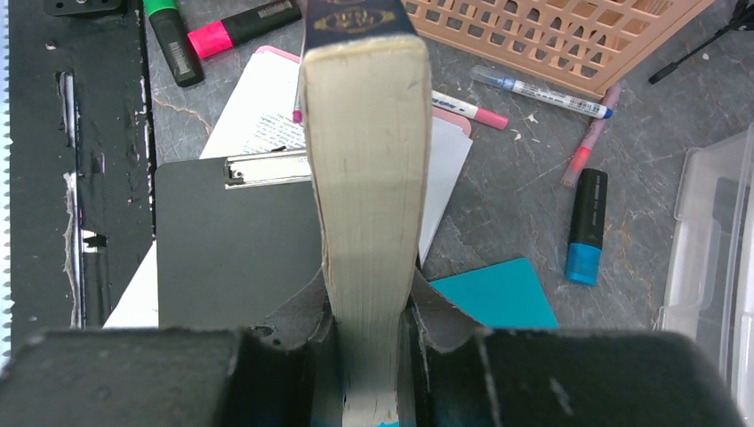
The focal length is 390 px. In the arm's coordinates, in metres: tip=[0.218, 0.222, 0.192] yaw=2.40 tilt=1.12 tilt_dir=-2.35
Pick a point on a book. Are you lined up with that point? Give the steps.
Book: at (368, 133)
Spot straight below the gripper: (371, 257)
Error right in the image: about -0.006 m
Error up in the image: about 0.005 m
Image right, in the arm's axes = (cos(yaw), sin(yaw)) = (cos(2.40), sin(2.40)) = (-0.737, 0.675)
Image up, in the arm's axes = (-sin(yaw), cos(yaw)) = (-0.675, -0.737)
Move = error right * image right + error up * image up = -0.006 * (-0.737, 0.675) + 0.005 * (-0.675, -0.737) = (0.001, -0.008) m
New position = tip + move = (0.218, 0.222) + (0.001, -0.008) = (0.219, 0.214) m
Length of the move = sqrt(0.001^2 + (-0.008)^2) = 0.008 m
Lined up (within 0.02 m)? 0.008 < 0.02, so yes
